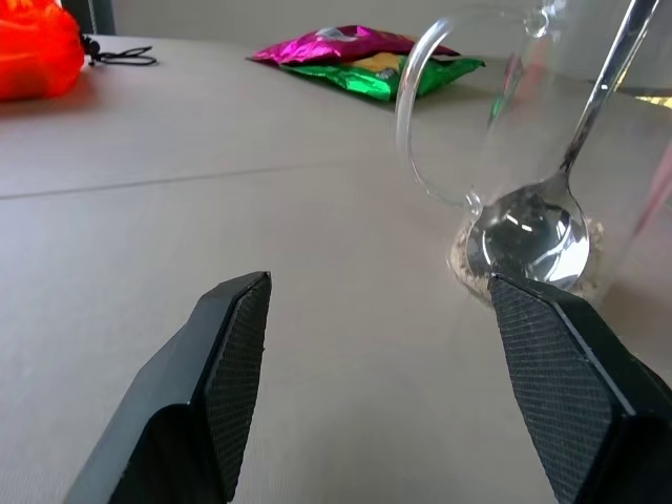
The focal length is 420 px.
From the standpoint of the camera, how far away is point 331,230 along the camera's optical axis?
201 millimetres

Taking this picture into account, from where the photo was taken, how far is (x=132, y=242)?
0.580 feet

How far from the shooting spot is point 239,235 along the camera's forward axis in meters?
0.189

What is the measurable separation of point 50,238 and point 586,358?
195 mm

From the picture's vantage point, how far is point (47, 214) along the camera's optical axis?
0.610 ft

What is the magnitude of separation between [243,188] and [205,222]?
38 millimetres

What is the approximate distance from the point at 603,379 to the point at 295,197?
180mm

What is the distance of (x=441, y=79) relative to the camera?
1.503ft

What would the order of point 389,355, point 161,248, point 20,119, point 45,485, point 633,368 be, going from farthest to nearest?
point 20,119 → point 161,248 → point 389,355 → point 45,485 → point 633,368

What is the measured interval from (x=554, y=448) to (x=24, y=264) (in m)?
0.185

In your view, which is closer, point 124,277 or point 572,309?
point 572,309

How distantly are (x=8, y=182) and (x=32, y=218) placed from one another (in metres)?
0.040

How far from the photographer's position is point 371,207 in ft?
0.732

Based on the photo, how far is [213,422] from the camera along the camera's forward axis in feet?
0.205

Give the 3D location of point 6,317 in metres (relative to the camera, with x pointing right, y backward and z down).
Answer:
(-0.112, -0.137, 0.022)

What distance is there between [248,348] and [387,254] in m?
0.117

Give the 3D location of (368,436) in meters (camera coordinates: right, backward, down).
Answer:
(0.008, -0.116, 0.052)

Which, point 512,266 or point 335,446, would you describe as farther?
point 512,266

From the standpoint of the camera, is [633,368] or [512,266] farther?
[512,266]

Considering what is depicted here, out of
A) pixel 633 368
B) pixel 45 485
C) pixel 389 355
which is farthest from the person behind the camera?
pixel 389 355

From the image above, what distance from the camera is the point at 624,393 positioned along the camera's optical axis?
0.059 meters

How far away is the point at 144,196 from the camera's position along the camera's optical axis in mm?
206

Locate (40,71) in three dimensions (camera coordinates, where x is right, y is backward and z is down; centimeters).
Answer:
(-20.4, -27.6, -12.4)
